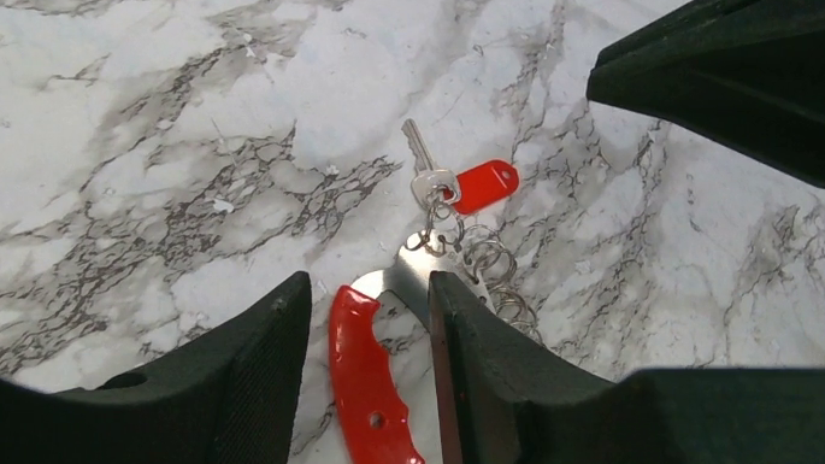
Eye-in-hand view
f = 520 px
### left or right of the gripper, the silver key at (434, 180)?
right

### What is the forward (approach-axis) distance from the jaw tips to the red tag at (490, 181)? (in inches)
around 4.6 inches

### If the jaws kept going straight ahead, would they pass within 2 inches of the red tag at (490, 181)? Answer yes or no.
no

### The silver key at (434, 180) — how far ahead of the fingertips along the approach axis? (in inches)
around 4.3 inches

### What's the fingertip-to-target distance if the target is the red handle at (388, 460)? (in inches)
around 4.1 inches

